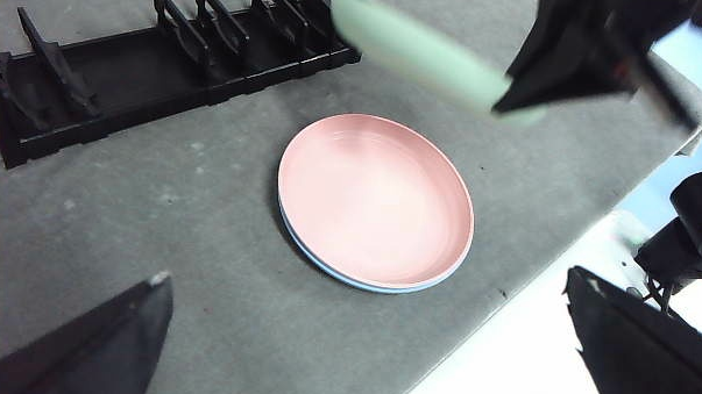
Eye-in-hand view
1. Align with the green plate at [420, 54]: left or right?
Right, judging by the image.
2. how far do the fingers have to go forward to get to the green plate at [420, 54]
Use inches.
13.9 in along the approach axis.
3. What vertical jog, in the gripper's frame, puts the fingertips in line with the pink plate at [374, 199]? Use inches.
Go 6.2 in down.
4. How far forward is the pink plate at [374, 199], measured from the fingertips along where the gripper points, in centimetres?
About 38.9 cm.
